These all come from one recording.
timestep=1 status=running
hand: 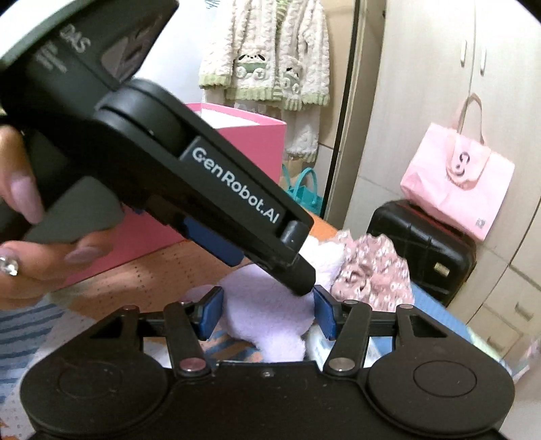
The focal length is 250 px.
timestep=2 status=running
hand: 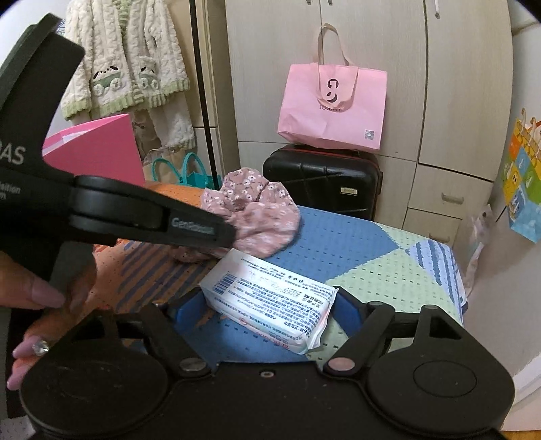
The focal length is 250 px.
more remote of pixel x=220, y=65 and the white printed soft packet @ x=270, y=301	pixel x=220, y=65
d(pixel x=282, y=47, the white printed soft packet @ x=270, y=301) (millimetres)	880
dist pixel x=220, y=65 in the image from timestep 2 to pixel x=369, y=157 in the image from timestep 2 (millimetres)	790
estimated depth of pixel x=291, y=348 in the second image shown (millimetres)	123
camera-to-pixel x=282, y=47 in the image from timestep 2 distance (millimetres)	689
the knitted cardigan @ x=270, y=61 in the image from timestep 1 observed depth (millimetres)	812
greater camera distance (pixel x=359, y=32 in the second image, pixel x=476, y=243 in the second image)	pixel x=476, y=243 in the second image
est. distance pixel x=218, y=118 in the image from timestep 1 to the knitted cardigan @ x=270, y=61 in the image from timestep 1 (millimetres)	686
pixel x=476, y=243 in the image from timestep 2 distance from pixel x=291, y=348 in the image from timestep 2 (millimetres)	914
